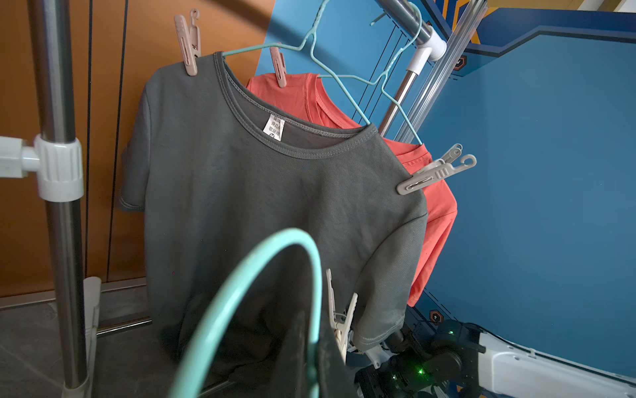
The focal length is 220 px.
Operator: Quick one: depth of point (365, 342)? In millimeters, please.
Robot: 287 mm
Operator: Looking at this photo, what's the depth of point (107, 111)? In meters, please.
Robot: 0.358 m
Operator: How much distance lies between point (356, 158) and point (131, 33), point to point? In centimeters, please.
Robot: 37.2 cm
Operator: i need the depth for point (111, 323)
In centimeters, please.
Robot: 43.9 cm
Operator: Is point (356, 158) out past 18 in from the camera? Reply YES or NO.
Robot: NO
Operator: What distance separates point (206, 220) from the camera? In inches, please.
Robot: 13.5 in
